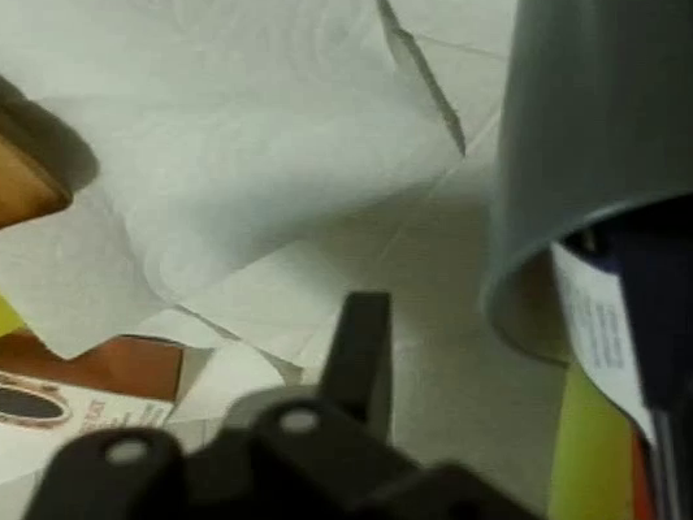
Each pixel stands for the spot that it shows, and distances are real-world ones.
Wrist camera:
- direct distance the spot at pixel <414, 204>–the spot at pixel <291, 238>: 47 millimetres
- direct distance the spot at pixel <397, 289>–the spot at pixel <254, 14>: 197 millimetres
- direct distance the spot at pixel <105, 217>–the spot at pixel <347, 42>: 127 millimetres
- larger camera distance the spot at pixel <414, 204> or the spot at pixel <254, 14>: the spot at pixel <414, 204>
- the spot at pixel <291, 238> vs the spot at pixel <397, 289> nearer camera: the spot at pixel <291, 238>
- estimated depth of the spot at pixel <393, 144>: 309 millimetres
